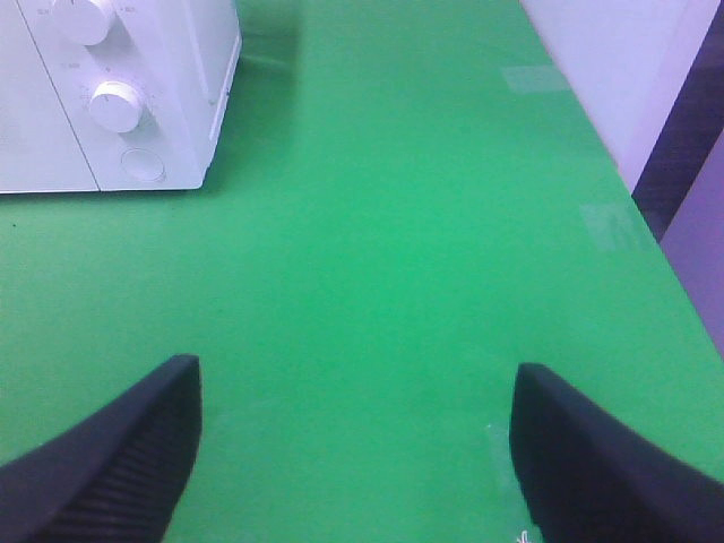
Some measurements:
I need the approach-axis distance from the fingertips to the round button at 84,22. around 0.323 m
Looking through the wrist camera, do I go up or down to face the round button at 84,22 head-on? up
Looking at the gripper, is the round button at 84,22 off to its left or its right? left
